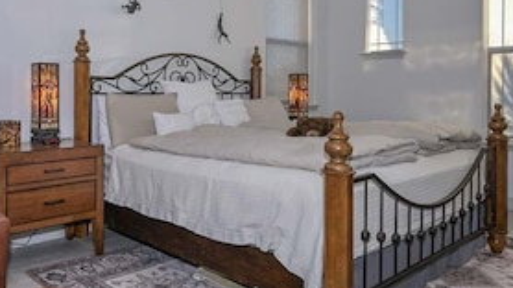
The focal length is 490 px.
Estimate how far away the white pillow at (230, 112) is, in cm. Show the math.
Opposite edges: (215, 112), (248, 112)
True span ≈ 28.1 cm
Span in the image = 248 - 215 = 33 px
Distance = focal length · true span / span in the image = 490 · 28.1 / 33 = 417.2 cm
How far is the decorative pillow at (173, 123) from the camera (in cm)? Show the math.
Opposite edges: (154, 126), (193, 118)
True span ≈ 30.5 cm
Span in the image = √((193 - 154)² + (126 - 118)²) = 40 px
Distance = focal length · true span / span in the image = 490 · 30.5 / 40 = 373.6 cm
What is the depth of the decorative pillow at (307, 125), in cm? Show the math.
Opposite edges: (289, 127), (333, 127)
True span ≈ 28.2 cm
Span in the image = 333 - 289 = 44 px
Distance = focal length · true span / span in the image = 490 · 28.2 / 44 = 314.0 cm
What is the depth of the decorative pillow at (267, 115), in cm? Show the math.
Opposite edges: (245, 101), (287, 127)
True span ≈ 45.8 cm
Span in the image = √((287 - 245)² + (127 - 101)²) = 49 px
Distance = focal length · true span / span in the image = 490 · 45.8 / 49 = 458.0 cm
